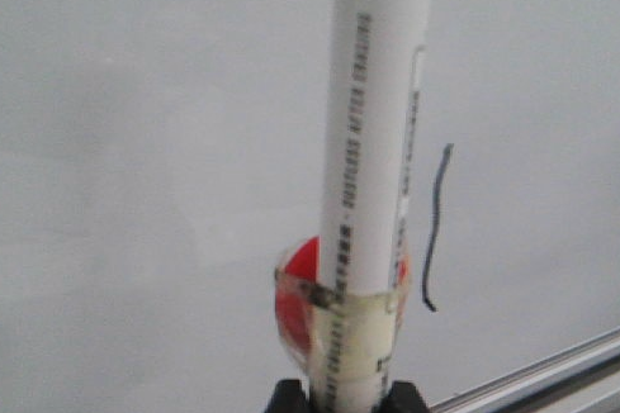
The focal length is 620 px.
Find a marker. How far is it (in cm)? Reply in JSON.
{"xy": [379, 5], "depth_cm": 8.1}
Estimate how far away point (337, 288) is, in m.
0.10
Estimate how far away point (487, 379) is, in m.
0.33
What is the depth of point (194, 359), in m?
0.22
